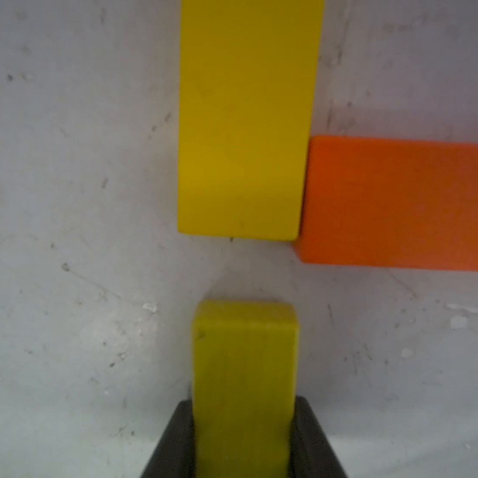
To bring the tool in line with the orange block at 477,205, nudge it right.
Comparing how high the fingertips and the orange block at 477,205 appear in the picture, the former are lower.
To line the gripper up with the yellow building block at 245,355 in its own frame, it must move 3.0 cm up.
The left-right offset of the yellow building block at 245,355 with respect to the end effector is 0.1 cm to the right.
